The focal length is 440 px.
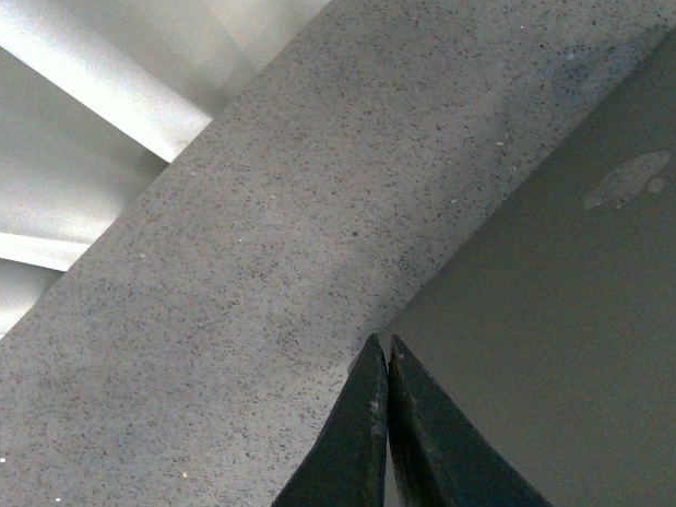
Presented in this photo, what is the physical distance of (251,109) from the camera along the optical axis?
1.152 ft

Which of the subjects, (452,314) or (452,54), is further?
(452,54)

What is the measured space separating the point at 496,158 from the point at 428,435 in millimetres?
253

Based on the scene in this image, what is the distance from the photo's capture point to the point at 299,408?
28.6 cm

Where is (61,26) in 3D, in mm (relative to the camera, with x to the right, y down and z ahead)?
(-142, -117, 224)

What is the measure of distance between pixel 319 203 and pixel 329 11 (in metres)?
0.16

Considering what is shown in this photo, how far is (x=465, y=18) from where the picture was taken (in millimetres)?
315

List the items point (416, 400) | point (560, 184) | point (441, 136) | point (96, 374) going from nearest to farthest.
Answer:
point (416, 400) → point (560, 184) → point (441, 136) → point (96, 374)

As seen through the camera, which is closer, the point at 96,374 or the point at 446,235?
the point at 446,235

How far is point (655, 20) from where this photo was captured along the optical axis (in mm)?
276

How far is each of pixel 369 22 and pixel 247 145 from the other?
0.14 meters

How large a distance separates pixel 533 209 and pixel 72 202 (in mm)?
327

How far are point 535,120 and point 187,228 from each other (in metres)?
0.26

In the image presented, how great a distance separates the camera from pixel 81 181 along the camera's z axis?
0.33 m

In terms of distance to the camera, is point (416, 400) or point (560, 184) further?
point (560, 184)

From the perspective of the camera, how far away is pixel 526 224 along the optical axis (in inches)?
10.45

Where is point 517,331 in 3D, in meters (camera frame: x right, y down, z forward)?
(0.104, 0.045, 0.252)

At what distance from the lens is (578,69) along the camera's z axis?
0.931 feet

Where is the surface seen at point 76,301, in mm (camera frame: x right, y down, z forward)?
(-216, 39, 358)

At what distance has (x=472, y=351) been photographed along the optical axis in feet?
0.85

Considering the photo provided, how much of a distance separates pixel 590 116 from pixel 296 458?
28.6 centimetres

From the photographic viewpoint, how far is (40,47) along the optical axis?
0.737ft

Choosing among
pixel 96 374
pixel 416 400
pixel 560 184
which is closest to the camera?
pixel 416 400
